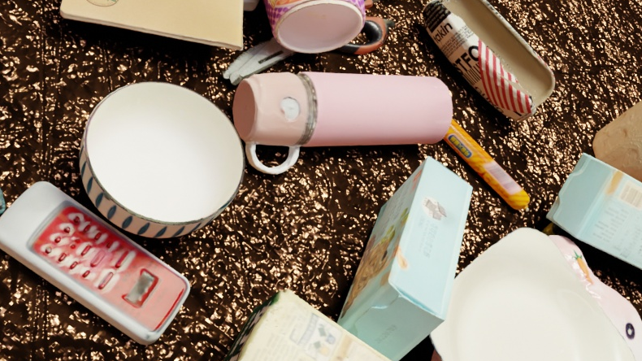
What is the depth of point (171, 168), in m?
0.518
